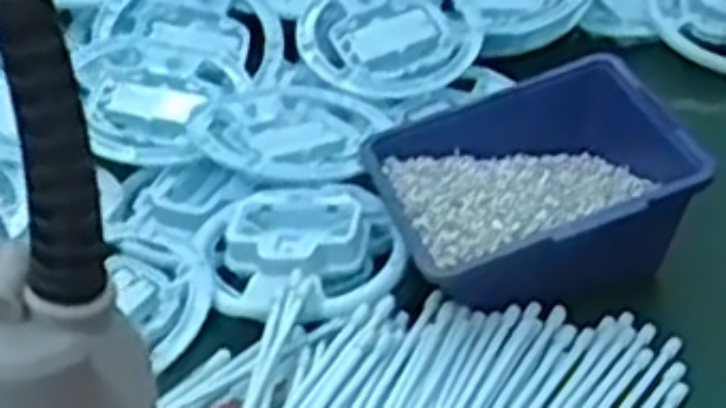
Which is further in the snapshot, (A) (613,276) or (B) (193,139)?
(B) (193,139)

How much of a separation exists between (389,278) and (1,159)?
22.0cm

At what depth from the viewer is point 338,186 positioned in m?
0.61

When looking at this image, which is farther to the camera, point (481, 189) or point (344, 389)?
point (481, 189)

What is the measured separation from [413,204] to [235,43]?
19.0 centimetres

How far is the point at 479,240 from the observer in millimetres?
556

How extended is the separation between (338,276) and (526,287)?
0.287 ft

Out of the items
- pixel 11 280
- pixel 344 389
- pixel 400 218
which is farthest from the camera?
pixel 400 218

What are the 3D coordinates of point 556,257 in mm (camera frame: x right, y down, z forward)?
(86, 24, 545)

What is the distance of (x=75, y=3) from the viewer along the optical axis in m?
0.74

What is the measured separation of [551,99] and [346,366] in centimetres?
19.3

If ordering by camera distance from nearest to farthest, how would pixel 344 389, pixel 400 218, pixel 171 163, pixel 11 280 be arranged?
pixel 11 280 < pixel 344 389 < pixel 400 218 < pixel 171 163

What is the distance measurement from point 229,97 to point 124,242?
4.40 inches

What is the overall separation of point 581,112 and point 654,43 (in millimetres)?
135

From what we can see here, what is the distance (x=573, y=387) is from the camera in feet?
1.76

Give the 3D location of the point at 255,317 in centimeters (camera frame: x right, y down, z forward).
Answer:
(-4.8, 5.1, 55.8)

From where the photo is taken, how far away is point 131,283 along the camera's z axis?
0.59 meters

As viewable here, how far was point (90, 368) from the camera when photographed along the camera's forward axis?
0.648 ft

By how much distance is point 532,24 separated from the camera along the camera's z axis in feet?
2.38

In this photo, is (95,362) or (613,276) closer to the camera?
(95,362)

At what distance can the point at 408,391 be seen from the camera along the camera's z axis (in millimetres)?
527

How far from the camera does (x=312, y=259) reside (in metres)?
0.56

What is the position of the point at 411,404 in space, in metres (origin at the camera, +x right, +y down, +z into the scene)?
(0.020, 0.085, 0.521)
